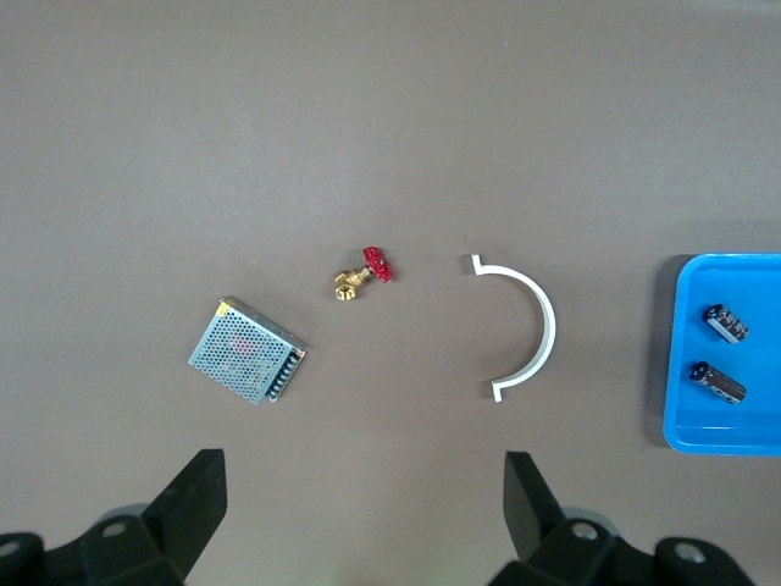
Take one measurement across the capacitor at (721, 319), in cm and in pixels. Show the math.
Physical size ≈ 5.5 cm
Edge pixels: (709, 307), (741, 339)
Size in the image = sqrt((741 - 709)^2 + (339 - 307)^2) = 45 px
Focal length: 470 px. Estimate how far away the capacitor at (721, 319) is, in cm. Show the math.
Distance = focal length * physical size / size in the image = 470 * 5.5 / 45 = 57.4 cm
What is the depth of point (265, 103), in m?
0.606
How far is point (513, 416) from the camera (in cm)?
65.5
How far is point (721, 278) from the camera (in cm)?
61.0
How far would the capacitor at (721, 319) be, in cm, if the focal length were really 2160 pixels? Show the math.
Distance = focal length * physical size / size in the image = 2160 * 5.5 / 45 = 264.0 cm
